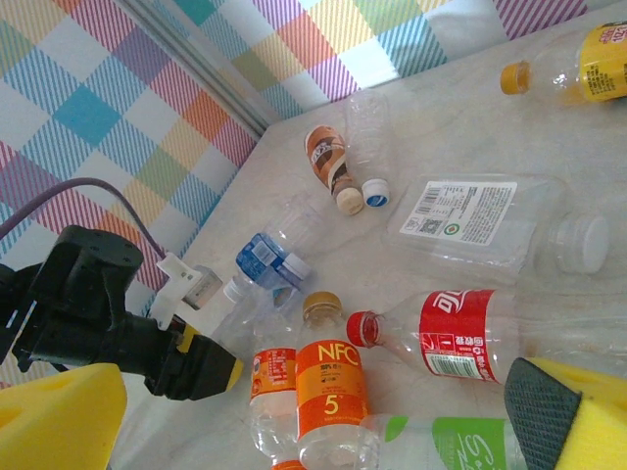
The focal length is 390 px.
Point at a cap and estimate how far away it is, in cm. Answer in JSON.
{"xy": [375, 190], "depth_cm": 45.0}
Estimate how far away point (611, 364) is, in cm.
23.3
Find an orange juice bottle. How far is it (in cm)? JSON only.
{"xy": [580, 69], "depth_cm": 32.2}
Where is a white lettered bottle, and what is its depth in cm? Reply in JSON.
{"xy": [331, 396], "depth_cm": 28.5}
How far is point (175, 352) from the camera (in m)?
0.385
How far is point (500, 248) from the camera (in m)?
0.272
